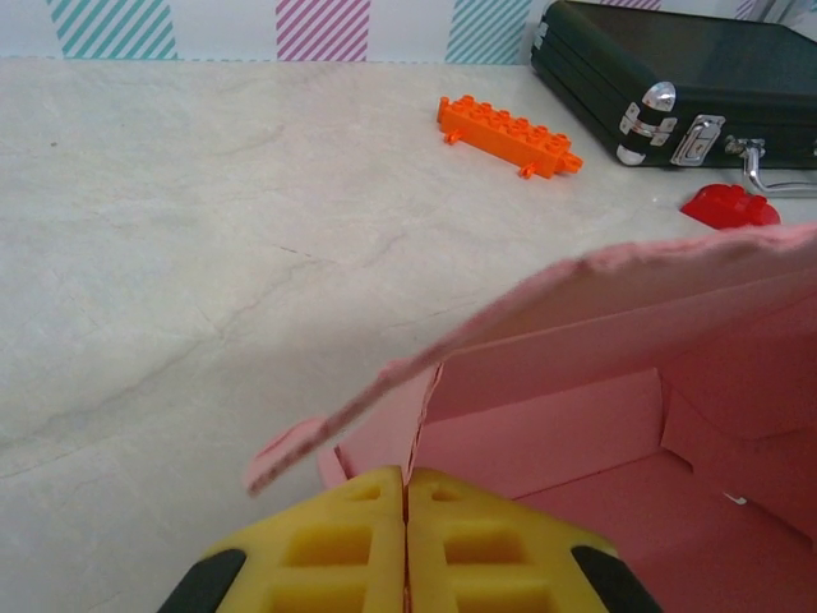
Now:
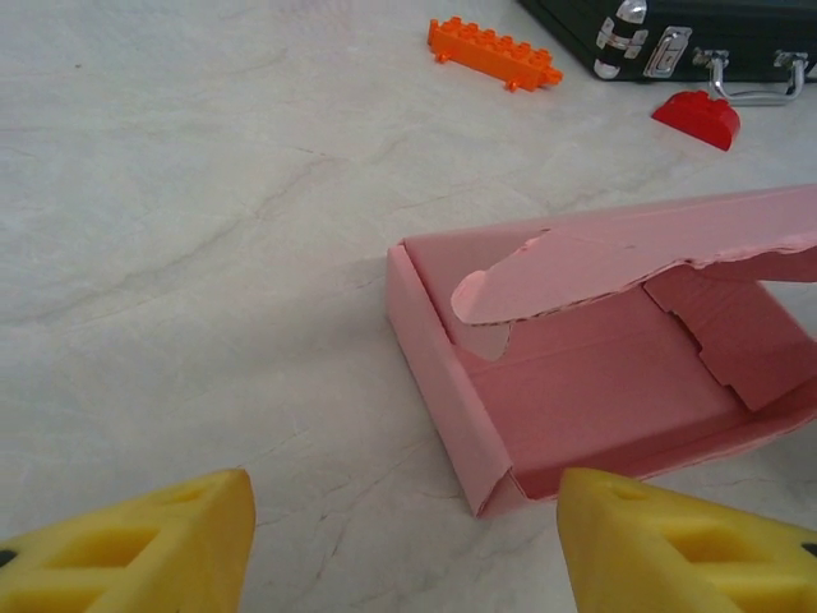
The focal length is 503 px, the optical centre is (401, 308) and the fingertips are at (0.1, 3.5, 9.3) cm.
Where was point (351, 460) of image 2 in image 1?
out of view
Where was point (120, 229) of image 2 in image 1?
[57, 351]
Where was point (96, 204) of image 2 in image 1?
[35, 317]
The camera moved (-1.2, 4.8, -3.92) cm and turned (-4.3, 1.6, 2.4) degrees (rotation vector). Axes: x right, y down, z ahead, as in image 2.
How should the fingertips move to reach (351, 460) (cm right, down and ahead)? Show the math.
In image 1: out of view, so can't triangulate
Estimated depth ≈ 18.8 cm
Right of the camera = (x − centre x) × depth / focal length = (351 − 401) × 18.8 / 503 = -1.9 cm
Down from the camera = (y − centre y) × depth / focal length = (460 − 308) × 18.8 / 503 = 5.7 cm
Offset = (right, down, depth) − fingertips = (-1.9, 5.7, 18.8) − (0.1, 3.5, 9.3) = (-2.0, 2.2, 9.5) cm
Would the fingertips close on that exact spot? no
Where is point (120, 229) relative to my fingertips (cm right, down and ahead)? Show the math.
In image 1: (57, 351)
Lens distortion: small
With the camera's turn undone = (57, 351) rotated by (4.3, -1.6, -2.4) degrees = (39, 328)
Disparity in y = 328 − 229 = 99 px
Pixels from centre = 328 − 308 = 20 px
Depth = (focal length × move down − pixels from centre × move ahead) / disparity = (503 × 4.8 − 20 × (-3.92)) / 99 = (2414.4 − (-78.4)) / 99 = 2492.8 / 99 = 25.2 cm
Right of the camera = (x − centre x) × depth / focal length = (120 − 401) × 25.2 / 503 = -14.1 cm
Down from the camera = (y − centre y) × depth / focal length = (229 − 308) × 25.2 / 503 = -4.0 cm
Offset = (right, down, depth) − fingertips = (-14.1, -4.0, 25.2) − (0.1, 3.5, 9.3) = (-14.2, -7.5, 15.9) cm
Would the fingertips close on that exact spot? no
